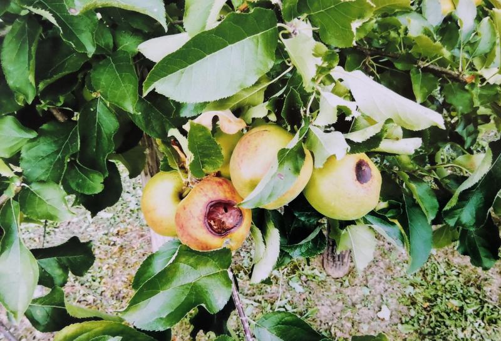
> So how far away from us is the apple cluster in this picture? Report lengths in mm.
Relative to the camera, the apple cluster sits at a depth of 419 millimetres.
> What depth does the camera see the apple with dark rot spot at 212,216 at? Report lengths in mm.
Seen from the camera, the apple with dark rot spot at 212,216 lies at a depth of 450 millimetres.
> Can you tell me whether the point at 173,81 or the point at 301,209 is closer to the camera?
Of the point at 173,81 and the point at 301,209, the camera is closer to the point at 173,81.
> What is the direct line distance between the apple with dark rot spot at 212,216 and the apple cluster at 240,178? Report lengths in mm.
The apple cluster at 240,178 lies at a distance from the apple with dark rot spot at 212,216 of about 51 millimetres.
> please estimate depth for the sunburned apple at 262,159
Report lengths in mm.
The estimated depth of the sunburned apple at 262,159 from the camera is 410 millimetres.
> how far away is the point at 232,57 from the camera in this shot
Report lengths in mm.
The camera is separated from the point at 232,57 by 397 millimetres.
